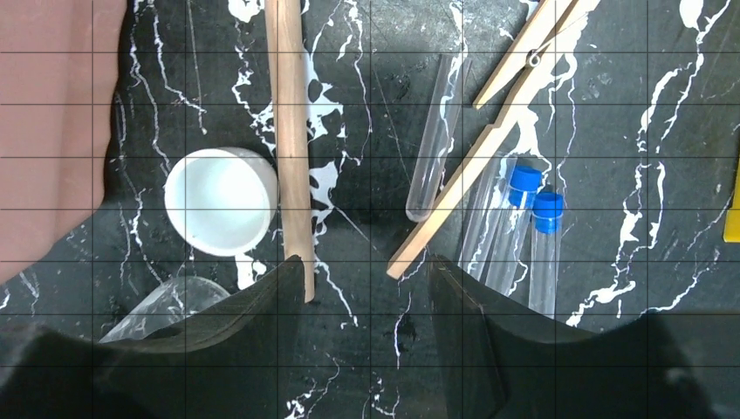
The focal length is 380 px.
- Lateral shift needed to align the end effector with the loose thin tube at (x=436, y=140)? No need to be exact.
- From here, 4 cm to the right.
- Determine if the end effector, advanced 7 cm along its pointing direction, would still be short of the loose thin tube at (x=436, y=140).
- nope
